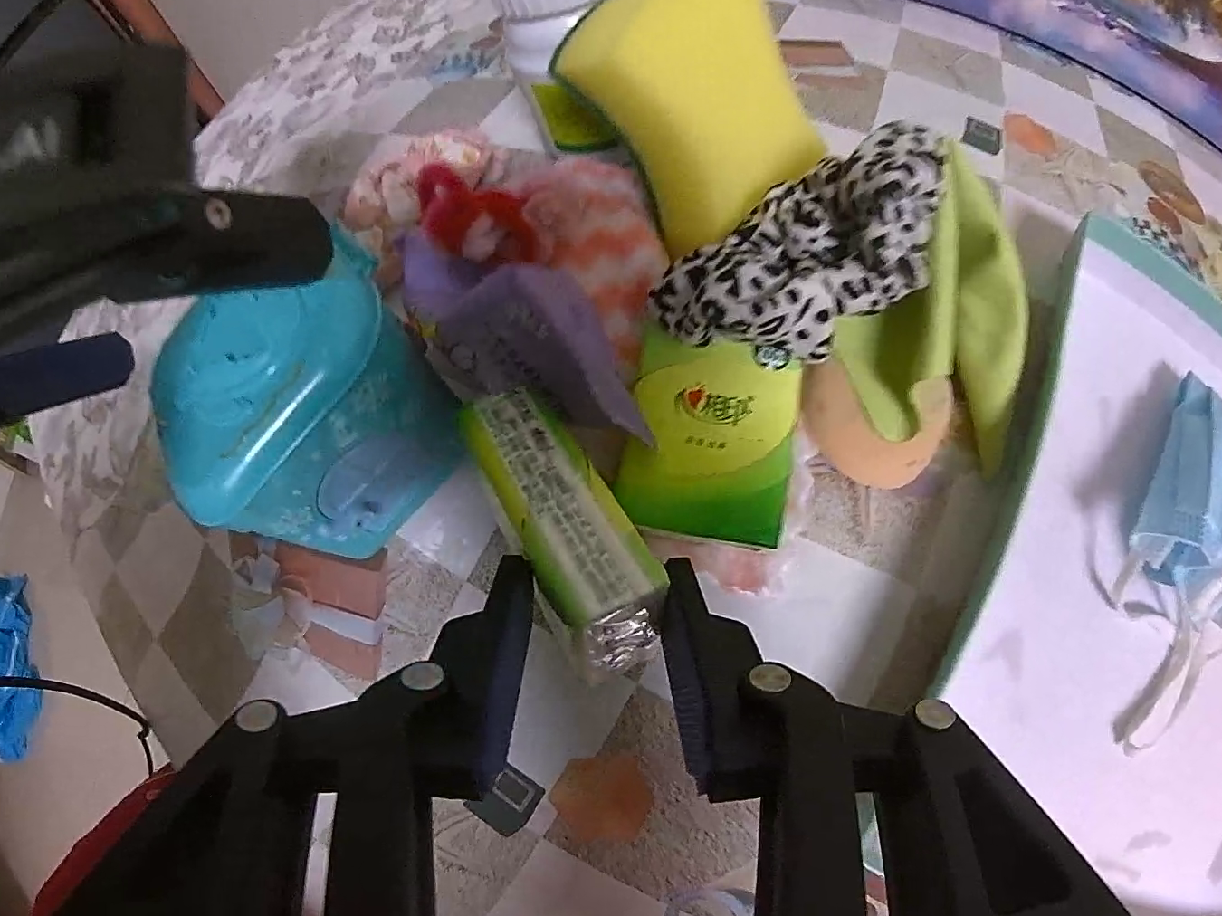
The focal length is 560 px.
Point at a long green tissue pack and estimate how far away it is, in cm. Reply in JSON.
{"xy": [568, 529], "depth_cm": 11.0}
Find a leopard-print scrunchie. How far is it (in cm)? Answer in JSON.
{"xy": [806, 259], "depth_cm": 13.2}
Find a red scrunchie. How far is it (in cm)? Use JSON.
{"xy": [470, 212], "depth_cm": 14.7}
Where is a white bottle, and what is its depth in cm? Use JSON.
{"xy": [551, 14], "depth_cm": 15.9}
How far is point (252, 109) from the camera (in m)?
0.405
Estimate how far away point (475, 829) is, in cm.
14.5
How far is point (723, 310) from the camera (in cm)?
12.4
